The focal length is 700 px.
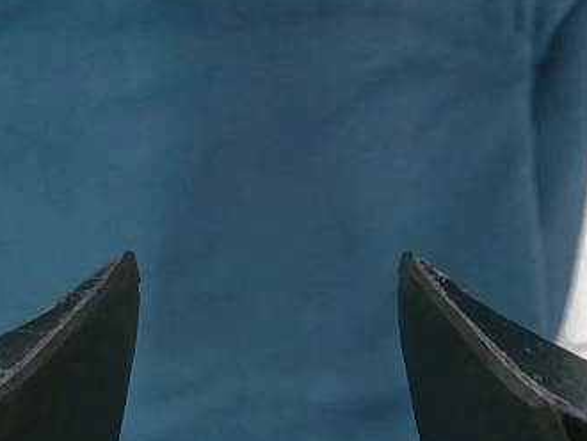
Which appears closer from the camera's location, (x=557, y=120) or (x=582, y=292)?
(x=557, y=120)

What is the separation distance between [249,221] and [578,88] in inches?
3.88

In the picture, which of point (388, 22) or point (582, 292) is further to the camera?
point (582, 292)

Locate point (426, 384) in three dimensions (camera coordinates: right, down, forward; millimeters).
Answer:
(24, 30, 128)

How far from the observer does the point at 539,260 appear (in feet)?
0.59

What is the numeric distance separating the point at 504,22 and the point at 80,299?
0.426ft

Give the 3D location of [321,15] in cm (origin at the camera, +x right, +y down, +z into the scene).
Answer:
(0.7, -5.3, 17.8)

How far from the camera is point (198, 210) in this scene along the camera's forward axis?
0.18m

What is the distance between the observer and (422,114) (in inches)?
7.34

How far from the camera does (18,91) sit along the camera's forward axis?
0.17 m

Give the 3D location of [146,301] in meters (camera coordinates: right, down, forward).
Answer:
(-0.038, 0.021, 0.180)

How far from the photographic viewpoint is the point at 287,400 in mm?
184

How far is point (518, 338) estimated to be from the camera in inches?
3.94

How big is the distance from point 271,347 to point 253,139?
0.179 ft

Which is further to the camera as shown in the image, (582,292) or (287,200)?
(582,292)

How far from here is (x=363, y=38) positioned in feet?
0.60

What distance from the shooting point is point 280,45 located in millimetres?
180

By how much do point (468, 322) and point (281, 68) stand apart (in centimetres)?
9.8

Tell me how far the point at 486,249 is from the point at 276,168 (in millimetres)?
58

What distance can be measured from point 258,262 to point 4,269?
6.5 centimetres

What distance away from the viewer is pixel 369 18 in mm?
180
